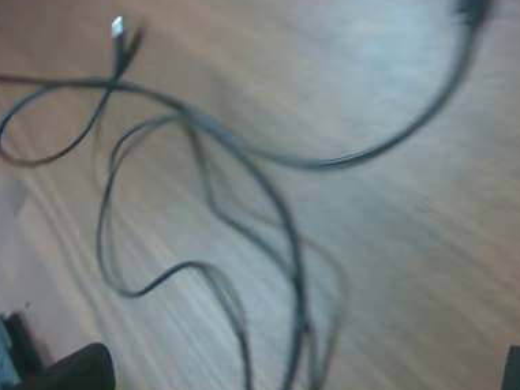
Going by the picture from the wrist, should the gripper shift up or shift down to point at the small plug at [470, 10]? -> Up
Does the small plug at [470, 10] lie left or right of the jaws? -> Right
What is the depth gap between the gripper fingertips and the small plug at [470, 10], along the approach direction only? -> Roughly 0.165 metres
